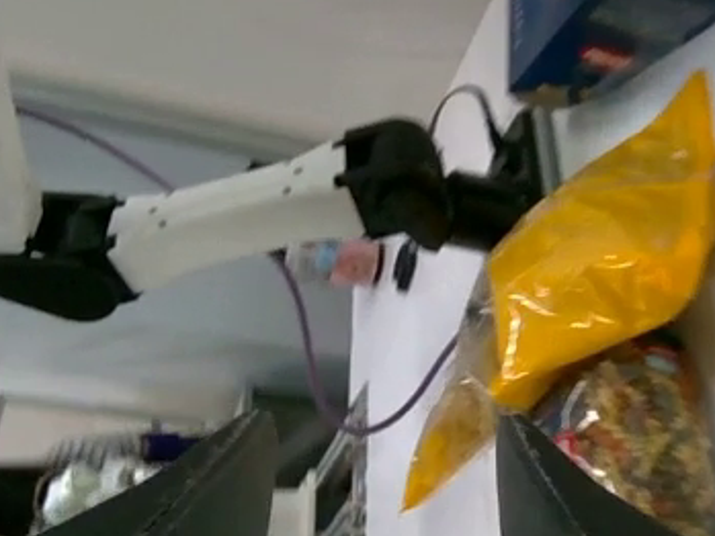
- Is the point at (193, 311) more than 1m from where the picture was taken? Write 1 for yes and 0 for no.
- 1
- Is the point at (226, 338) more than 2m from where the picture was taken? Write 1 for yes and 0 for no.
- 1
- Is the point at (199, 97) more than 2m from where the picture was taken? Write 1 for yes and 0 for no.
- 0
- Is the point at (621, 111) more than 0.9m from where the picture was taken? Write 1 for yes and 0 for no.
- 0
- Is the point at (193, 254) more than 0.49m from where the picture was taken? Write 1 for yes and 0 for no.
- 1
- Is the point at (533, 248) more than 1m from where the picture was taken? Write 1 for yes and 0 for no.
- 0
